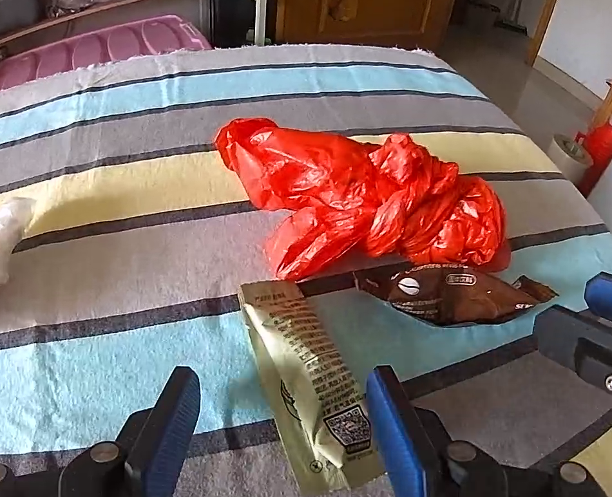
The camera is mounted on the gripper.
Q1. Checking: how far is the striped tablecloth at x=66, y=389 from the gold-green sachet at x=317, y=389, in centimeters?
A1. Just about 9.0 cm.

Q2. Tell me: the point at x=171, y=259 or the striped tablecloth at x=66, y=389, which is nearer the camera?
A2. The striped tablecloth at x=66, y=389 is nearer.

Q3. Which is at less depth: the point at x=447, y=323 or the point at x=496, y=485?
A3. Going with the point at x=496, y=485.

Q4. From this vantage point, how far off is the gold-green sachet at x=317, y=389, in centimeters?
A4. Close to 11.7 cm.

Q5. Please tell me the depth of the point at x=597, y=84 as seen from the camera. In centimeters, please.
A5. Estimated at 178.1 cm.

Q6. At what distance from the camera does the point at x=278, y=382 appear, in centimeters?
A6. Maybe 12.3 cm.

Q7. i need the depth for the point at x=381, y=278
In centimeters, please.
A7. It's about 14.9 cm away.

